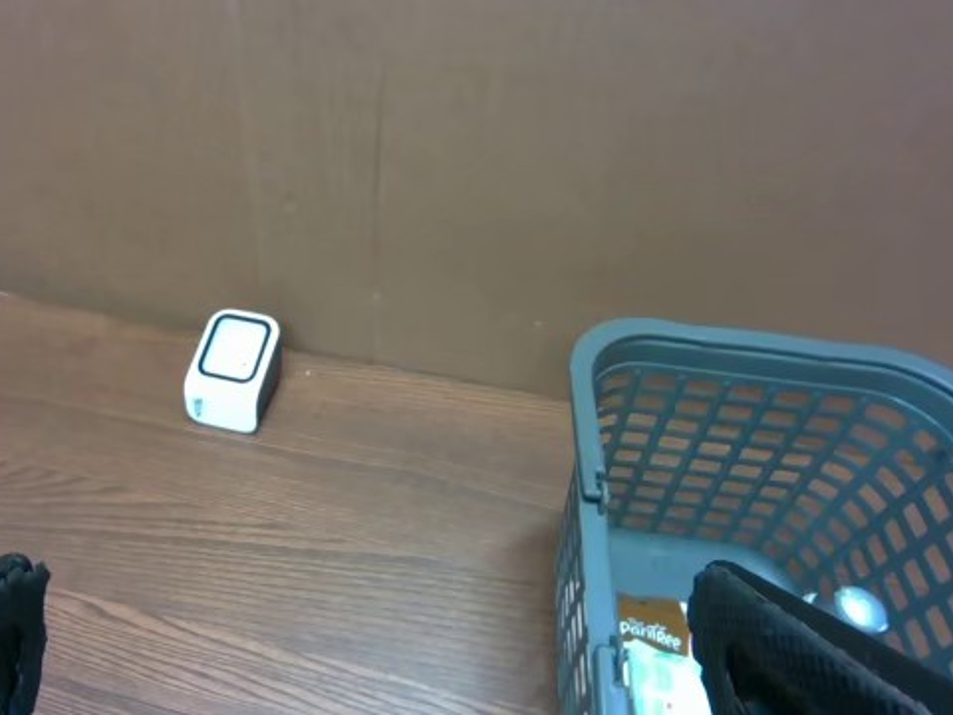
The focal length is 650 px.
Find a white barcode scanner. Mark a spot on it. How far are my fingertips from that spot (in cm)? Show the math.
Where the fingertips would meet: pixel (381, 591), depth ≈ 9.5 cm
White barcode scanner: pixel (233, 376), depth ≈ 74.3 cm
Ahead = object depth - fingertip depth = 74.3 - 9.5 = 64.8 cm
Right of the fingertips ≈ -17.2 cm
Down from the fingertips ≈ -0.9 cm
Total distance = √(ahead² + right² + down²) = √(64.8² + (-17.2)² + (-0.9)²) = 67.0 cm
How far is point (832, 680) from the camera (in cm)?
6.6
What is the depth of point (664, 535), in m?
0.634
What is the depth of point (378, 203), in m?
0.688
